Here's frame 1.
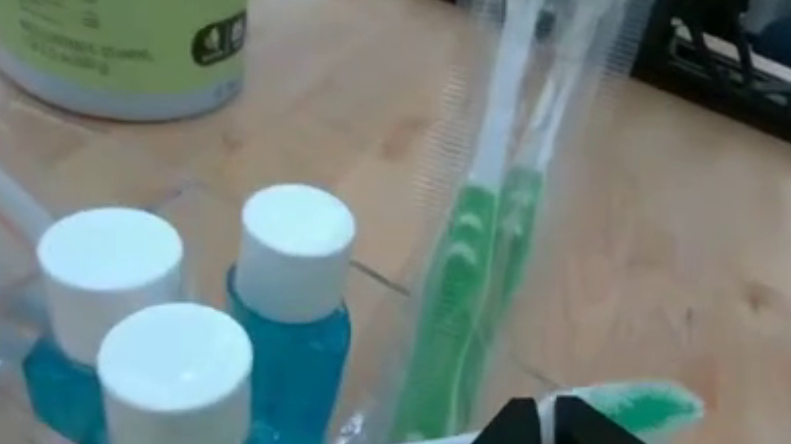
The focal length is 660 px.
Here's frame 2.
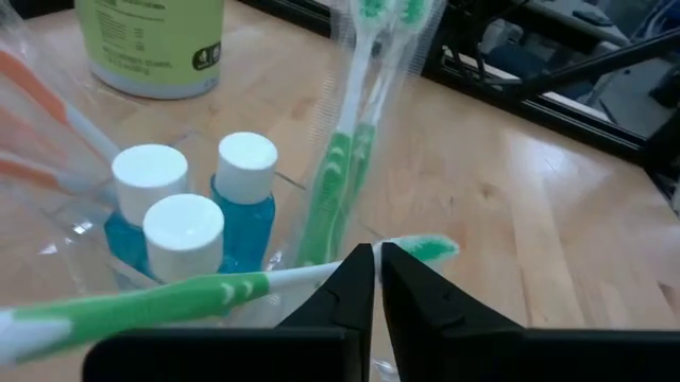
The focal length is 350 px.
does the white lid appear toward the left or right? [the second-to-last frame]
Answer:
Left.
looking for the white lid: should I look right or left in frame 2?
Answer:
Left.
